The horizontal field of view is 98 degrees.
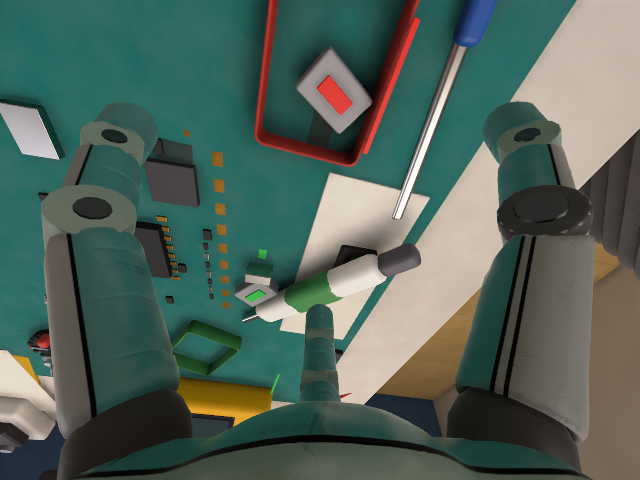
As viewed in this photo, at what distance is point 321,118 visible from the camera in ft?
0.86

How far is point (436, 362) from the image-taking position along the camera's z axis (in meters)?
2.17

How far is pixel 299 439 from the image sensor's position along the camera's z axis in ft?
0.09

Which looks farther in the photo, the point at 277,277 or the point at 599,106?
the point at 277,277

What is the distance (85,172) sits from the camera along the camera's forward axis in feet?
0.24

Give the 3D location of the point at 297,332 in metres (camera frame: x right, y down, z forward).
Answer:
(-0.041, 0.167, 0.501)

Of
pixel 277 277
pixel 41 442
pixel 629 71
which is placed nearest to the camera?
pixel 629 71

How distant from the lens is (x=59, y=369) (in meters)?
0.05

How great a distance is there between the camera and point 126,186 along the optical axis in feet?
0.25

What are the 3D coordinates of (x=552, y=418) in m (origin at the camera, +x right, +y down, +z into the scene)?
(0.037, 0.028, 0.044)

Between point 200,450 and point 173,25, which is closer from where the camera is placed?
point 200,450

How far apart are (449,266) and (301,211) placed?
0.759 feet

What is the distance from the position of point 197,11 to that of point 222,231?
0.22m

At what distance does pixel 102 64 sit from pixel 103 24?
31mm

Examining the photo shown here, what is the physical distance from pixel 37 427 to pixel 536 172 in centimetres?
121.9

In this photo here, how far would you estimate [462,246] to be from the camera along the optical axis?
1.230 ft

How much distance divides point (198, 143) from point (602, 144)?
0.41 meters

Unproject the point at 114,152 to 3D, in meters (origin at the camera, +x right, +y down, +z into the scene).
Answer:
(-0.060, -0.026, 0.081)

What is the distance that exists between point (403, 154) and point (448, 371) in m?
2.49

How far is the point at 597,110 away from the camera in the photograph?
0.860 ft

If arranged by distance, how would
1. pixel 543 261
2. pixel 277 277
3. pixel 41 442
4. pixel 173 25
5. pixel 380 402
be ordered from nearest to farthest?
pixel 543 261
pixel 173 25
pixel 277 277
pixel 41 442
pixel 380 402

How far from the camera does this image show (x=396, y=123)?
26.5cm

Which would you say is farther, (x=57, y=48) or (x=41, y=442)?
(x=41, y=442)
